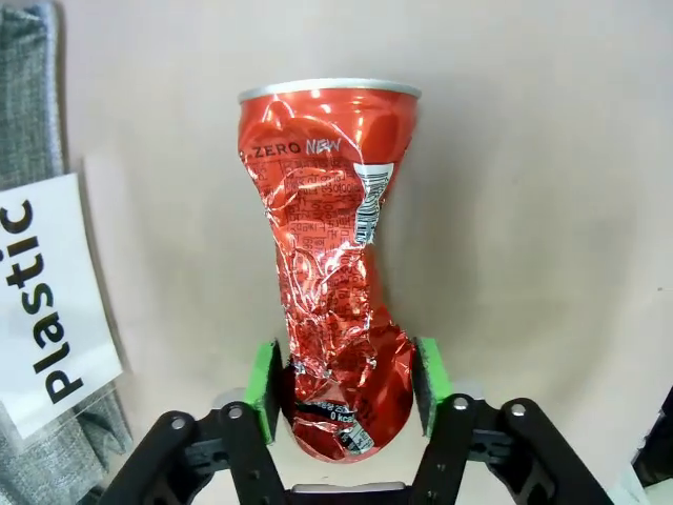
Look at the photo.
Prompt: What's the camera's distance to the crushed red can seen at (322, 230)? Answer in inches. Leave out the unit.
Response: 3.9

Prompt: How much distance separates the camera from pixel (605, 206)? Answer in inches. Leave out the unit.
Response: 5.0

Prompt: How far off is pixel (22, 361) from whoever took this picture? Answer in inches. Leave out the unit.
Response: 4.9

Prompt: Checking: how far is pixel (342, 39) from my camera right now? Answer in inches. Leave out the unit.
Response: 4.7

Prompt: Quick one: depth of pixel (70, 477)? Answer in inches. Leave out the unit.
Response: 5.8

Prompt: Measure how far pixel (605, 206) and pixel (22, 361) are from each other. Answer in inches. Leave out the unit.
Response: 10.1

